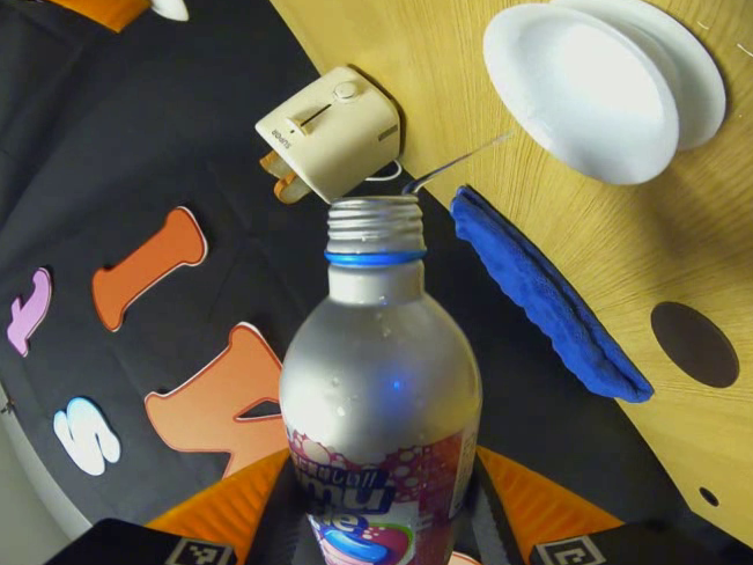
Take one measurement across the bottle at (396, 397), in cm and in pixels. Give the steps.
Actual size ≈ 5.6 cm
Opposite edges: (280, 397), (480, 397)
Apparent size = 480 - 280 = 200 px
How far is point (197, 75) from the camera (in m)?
0.511
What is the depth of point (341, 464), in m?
0.090
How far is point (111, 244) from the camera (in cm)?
58.8
